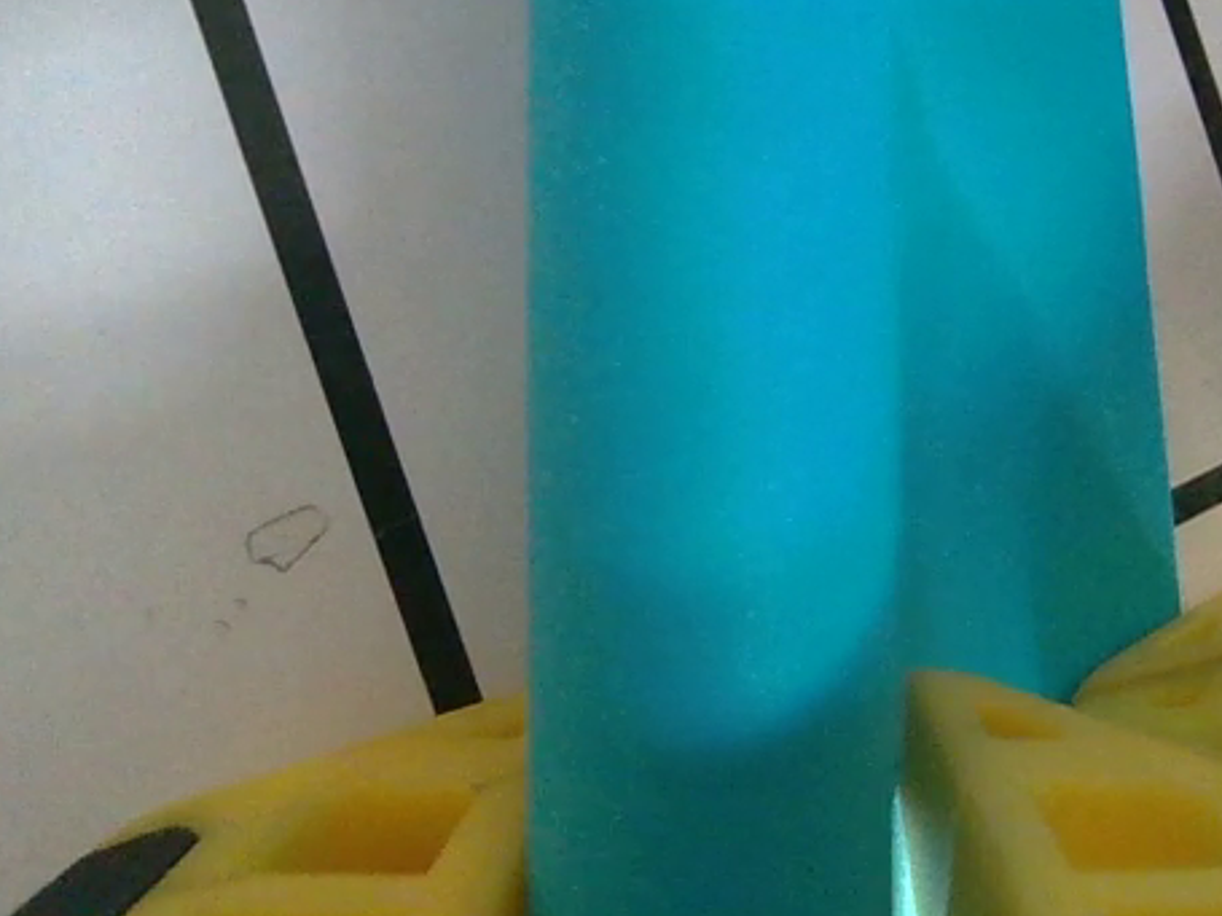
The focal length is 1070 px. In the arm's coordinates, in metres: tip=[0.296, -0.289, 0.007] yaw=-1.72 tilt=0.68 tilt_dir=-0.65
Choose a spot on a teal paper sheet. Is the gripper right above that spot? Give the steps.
Teal paper sheet: at (758, 167)
Going straight down, the gripper lands at: (734, 712)
Error right in the image: about -0.015 m, ignoring height (the point only appears right of the landing spot because of the viewpoint)
Error up in the image: about 0.038 m
Image right, in the arm's axes = (cos(yaw), sin(yaw)) = (cos(-1.72), sin(-1.72)) = (-0.149, -0.989)
Image up, in the arm's axes = (-sin(yaw), cos(yaw)) = (0.989, -0.149)
Move = error right * image right + error up * image up = -0.015 * (-0.149, -0.989) + 0.038 * (0.989, -0.149) = (0.040, 0.009) m
New position = tip + move = (0.296, -0.289) + (0.040, 0.009) = (0.336, -0.280) m
Distance to move = sqrt(0.040^2 + 0.009^2) = 0.041 m
Lined up (within 0.02 m)? 0.041 >= 0.02, so no
